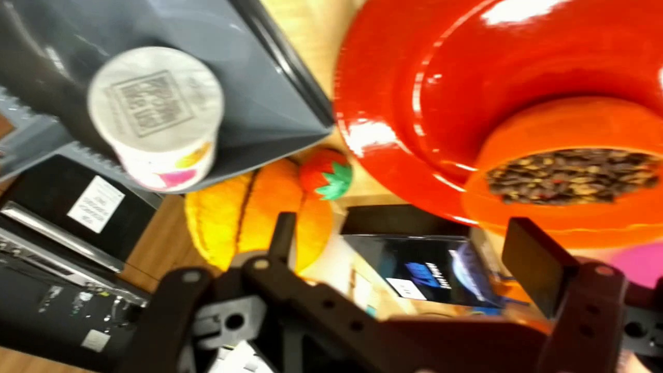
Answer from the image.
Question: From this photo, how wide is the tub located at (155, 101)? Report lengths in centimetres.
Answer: 8.5 centimetres

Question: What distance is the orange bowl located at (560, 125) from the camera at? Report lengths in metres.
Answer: 0.206 metres

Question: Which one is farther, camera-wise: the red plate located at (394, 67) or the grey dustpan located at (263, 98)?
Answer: The grey dustpan

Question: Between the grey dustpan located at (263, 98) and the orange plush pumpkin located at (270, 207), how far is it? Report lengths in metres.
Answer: 0.088 metres

